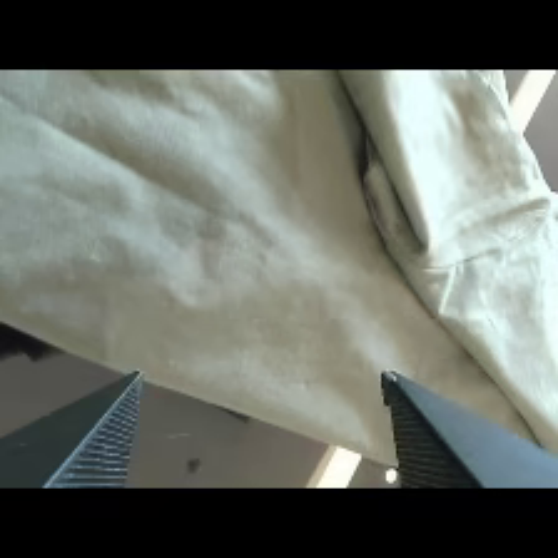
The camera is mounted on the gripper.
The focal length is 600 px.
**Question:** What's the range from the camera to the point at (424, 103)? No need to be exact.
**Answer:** 34 centimeters

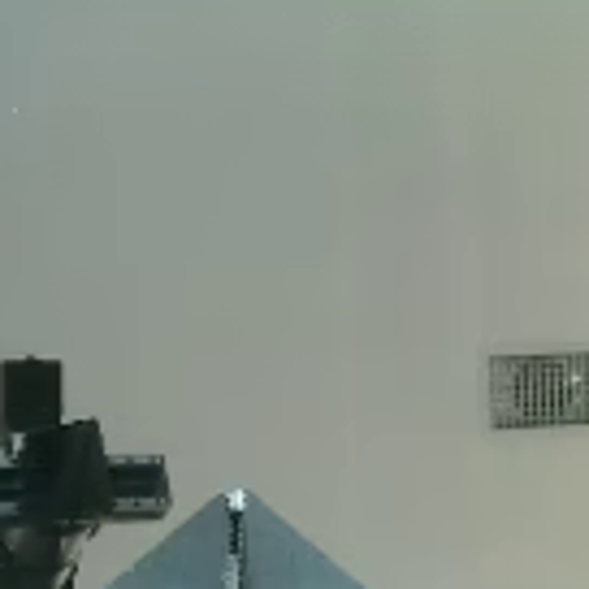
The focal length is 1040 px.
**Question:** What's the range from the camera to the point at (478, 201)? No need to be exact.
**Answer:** 42 centimeters

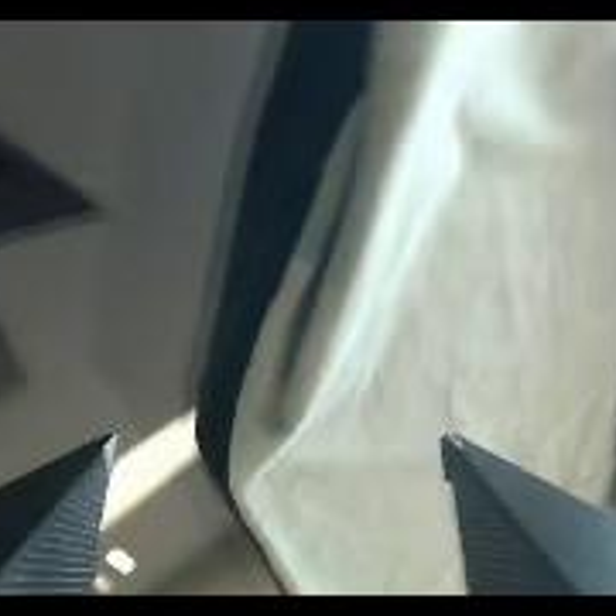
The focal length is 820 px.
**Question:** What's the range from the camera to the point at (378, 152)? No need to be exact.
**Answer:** 23 centimeters

